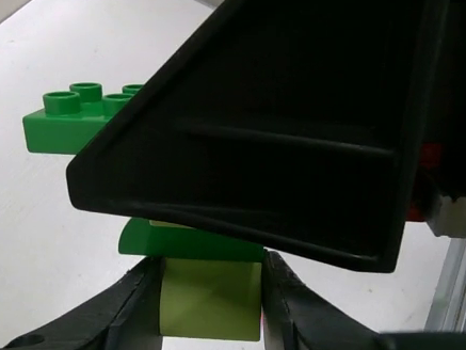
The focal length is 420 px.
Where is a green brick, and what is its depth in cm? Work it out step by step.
Pixel: (209, 298)
Endpoints: (209, 337), (212, 262)
Span in the image = √((212 − 209)² + (337 − 262)²) = 75 px
True span ≈ 2.3 cm
Depth = focal length × true span / span in the image = 420 × 2.3 / 75 = 12.9 cm
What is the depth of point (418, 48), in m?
0.070
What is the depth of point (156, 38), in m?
0.628
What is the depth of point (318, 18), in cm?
7.7
